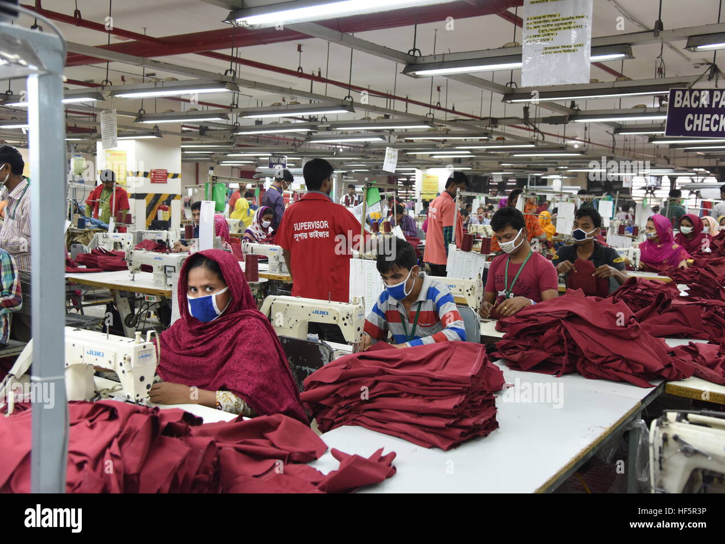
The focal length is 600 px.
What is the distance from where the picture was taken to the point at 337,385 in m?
1.99

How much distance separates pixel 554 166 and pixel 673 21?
552 inches

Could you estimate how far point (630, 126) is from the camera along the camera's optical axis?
1019 cm

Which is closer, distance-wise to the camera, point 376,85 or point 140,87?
point 140,87

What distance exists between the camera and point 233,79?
7.19 m

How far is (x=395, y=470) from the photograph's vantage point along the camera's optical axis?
62.5 inches

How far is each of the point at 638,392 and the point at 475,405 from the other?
3.11ft

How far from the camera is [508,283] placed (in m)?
3.71

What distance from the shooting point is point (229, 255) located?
2.31 m

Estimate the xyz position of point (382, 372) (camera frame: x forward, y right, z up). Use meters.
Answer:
(1.94, 0.06, -0.32)

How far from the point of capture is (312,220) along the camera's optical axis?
3671mm

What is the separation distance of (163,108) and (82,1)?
24.9 ft

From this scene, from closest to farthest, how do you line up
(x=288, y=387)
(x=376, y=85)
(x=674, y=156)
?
(x=288, y=387), (x=376, y=85), (x=674, y=156)

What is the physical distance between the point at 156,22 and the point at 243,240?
3.03 m

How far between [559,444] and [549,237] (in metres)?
7.94

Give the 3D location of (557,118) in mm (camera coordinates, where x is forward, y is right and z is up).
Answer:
(10453, 3404, 2675)

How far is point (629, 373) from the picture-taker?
255 cm

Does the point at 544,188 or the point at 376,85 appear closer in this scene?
the point at 544,188

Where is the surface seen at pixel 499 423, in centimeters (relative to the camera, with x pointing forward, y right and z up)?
(204, 46, -51)

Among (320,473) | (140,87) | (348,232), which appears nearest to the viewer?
(320,473)

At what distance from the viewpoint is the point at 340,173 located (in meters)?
6.26

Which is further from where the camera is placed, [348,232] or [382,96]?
[382,96]

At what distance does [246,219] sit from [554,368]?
10055 millimetres
